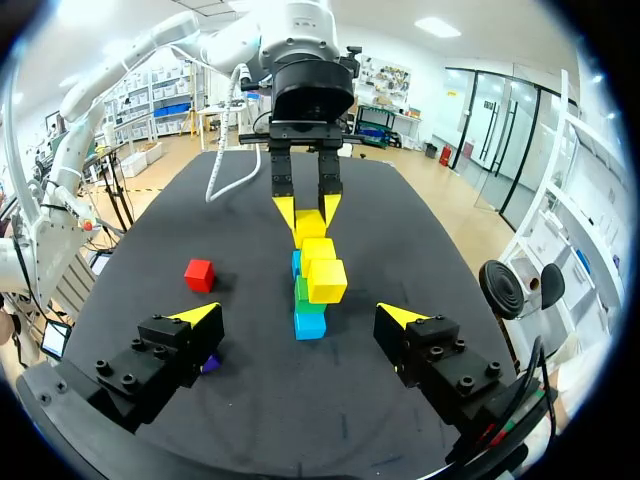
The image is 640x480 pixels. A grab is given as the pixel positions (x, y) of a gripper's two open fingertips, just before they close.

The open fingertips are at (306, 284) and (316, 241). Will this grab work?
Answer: No

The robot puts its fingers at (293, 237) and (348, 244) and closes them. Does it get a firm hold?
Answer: No

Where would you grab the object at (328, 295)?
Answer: [[284, 289], [346, 266]]

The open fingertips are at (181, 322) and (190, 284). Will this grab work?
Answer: No

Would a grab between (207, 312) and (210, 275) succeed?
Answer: No

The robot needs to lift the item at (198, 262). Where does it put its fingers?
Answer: [[185, 264], [226, 293]]

